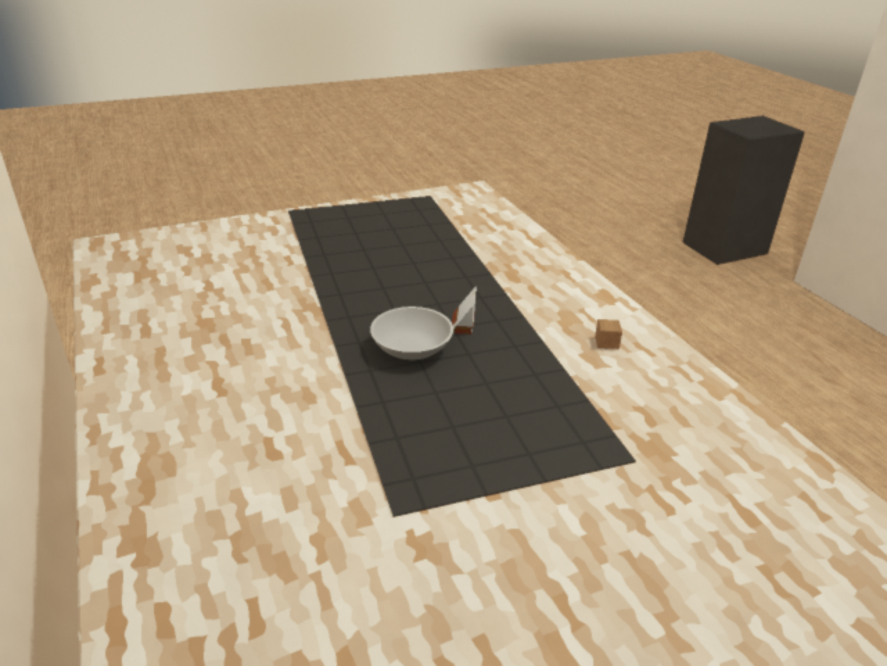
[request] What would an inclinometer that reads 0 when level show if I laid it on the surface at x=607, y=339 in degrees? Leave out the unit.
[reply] 89
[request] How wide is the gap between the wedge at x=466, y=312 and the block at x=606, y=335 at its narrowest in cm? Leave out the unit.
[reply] 15.3
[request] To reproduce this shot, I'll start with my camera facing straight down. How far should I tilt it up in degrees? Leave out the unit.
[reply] 57
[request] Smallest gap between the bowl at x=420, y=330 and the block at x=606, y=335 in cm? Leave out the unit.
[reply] 17.8
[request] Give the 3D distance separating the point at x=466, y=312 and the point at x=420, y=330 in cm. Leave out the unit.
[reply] 6.1
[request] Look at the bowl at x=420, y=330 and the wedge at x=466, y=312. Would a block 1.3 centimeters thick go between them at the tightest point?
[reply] yes
